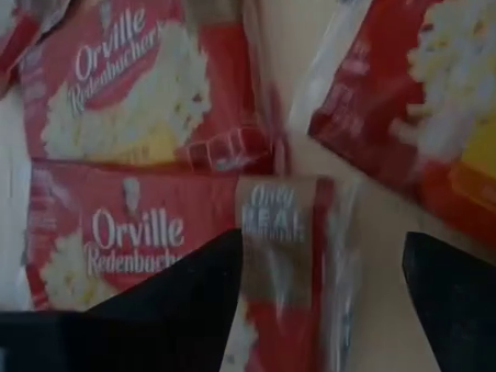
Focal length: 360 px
the red popcorn packet at (4, 14) relative to the jaws, all three axes please
a) 0.187 metres to the right, 0.081 metres down and 0.138 metres forward
b) 0.187 metres to the right, 0.081 metres up and 0.138 metres forward
c) 0.187 metres to the left, 0.081 metres up and 0.138 metres forward
d) 0.187 metres to the left, 0.081 metres down and 0.138 metres forward
c
aligned with the popcorn bag at (136, 83) within 0.04 metres?
a) Yes
b) No
b
